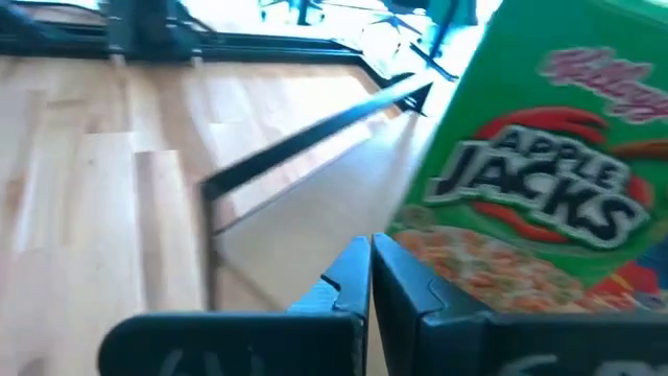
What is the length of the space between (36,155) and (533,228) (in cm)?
43.8

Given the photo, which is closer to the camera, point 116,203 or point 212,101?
point 116,203

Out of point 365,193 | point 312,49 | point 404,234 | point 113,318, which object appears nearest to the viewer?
point 404,234

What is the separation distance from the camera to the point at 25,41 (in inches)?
17.45

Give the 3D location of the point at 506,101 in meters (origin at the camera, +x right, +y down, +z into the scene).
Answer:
(0.048, -0.025, 0.096)

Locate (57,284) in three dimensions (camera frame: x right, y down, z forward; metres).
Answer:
(-0.215, 0.074, 0.255)

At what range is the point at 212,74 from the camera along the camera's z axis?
53.2 cm

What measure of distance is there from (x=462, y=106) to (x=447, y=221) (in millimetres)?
45

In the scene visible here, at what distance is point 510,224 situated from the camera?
11.6cm

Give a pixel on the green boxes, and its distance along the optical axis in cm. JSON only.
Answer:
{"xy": [532, 198], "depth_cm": 10.8}

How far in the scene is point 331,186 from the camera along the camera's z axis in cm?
18.9

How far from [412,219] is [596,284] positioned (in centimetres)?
6.5

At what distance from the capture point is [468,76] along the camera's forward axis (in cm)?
9.7

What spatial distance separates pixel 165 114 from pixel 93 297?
0.836 feet

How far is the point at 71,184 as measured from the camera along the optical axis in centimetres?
32.3

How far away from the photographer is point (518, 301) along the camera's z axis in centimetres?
13.2

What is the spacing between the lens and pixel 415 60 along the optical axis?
129.08 inches

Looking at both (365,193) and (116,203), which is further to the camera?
(116,203)
